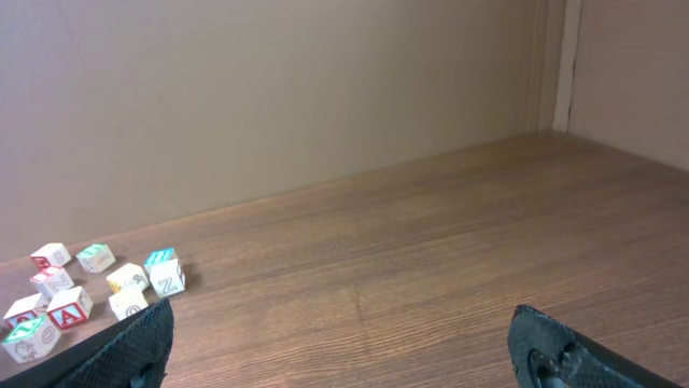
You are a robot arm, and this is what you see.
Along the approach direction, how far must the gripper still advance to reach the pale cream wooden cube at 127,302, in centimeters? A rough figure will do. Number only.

22

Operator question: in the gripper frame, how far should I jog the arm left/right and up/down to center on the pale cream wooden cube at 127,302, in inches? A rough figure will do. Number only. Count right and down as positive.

(-9, 8)

